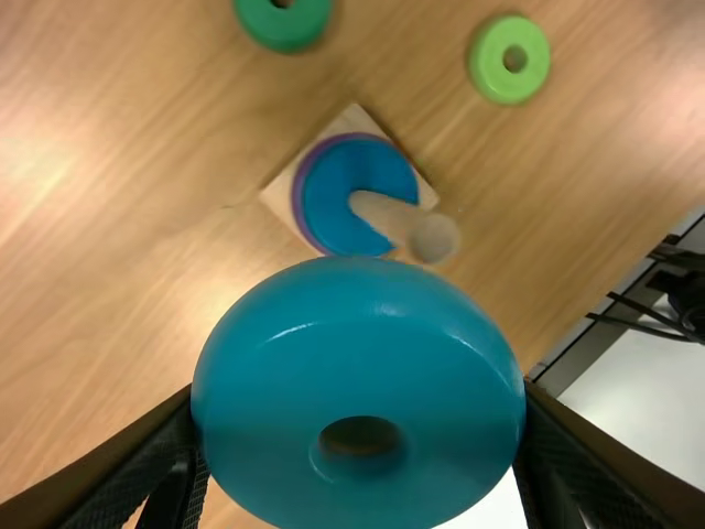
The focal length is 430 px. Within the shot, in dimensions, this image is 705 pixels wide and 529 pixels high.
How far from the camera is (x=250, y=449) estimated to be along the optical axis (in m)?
0.076

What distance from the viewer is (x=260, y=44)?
10.44 inches

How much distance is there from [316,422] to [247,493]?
0.021 meters

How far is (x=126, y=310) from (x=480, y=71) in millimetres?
280

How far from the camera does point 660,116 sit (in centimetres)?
31.6

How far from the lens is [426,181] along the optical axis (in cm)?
30.0

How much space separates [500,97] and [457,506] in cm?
25.8

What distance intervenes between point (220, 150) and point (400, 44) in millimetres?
135

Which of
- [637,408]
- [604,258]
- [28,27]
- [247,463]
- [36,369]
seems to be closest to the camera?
[247,463]

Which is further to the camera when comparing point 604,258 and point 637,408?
point 637,408

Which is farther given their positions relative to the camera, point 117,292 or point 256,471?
point 117,292

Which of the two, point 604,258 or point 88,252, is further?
point 604,258

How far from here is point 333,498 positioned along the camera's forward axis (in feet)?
0.271

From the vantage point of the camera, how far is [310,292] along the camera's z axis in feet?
0.234

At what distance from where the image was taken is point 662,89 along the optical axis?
0.312m

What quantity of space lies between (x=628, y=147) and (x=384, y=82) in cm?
19.0

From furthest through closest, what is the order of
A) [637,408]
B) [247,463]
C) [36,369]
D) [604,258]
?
[637,408] → [604,258] → [36,369] → [247,463]

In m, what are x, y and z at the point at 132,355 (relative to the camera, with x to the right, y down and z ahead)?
(-0.154, 0.064, 0.296)

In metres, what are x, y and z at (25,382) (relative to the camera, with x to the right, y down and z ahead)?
(-0.224, 0.082, 0.289)

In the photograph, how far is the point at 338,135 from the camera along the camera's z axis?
254 mm

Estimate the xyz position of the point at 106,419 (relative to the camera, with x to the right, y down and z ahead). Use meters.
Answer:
(-0.178, 0.111, 0.303)

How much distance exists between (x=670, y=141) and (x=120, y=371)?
0.435 m

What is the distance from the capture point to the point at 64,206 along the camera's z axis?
0.268m
